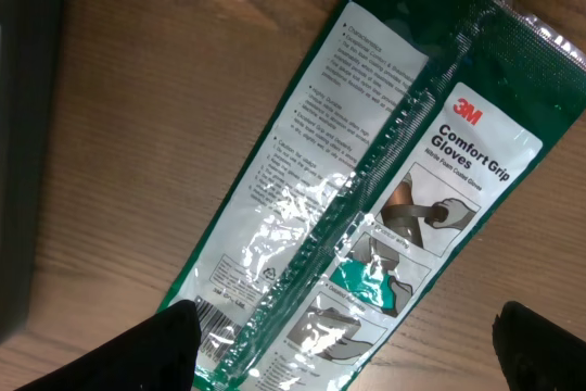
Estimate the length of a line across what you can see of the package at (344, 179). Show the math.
Physical span ≈ 13.8 cm
Edges: (272, 117), (445, 267)
Apparent span = √((445 − 272)² + (267 − 117)²) = 229 px
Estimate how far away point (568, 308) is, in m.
0.23
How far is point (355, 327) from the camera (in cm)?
22.5
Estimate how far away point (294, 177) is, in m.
0.21
